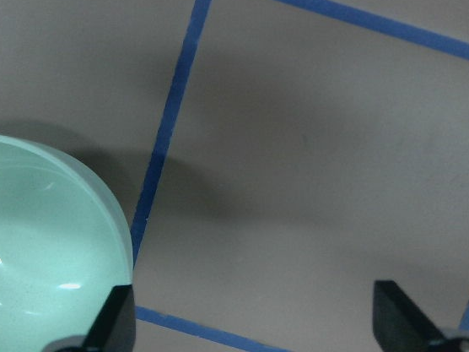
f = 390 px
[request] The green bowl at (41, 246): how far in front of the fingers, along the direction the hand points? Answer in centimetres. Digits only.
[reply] 9.6
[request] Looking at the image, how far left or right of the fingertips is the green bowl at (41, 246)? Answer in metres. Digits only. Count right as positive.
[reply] -0.131
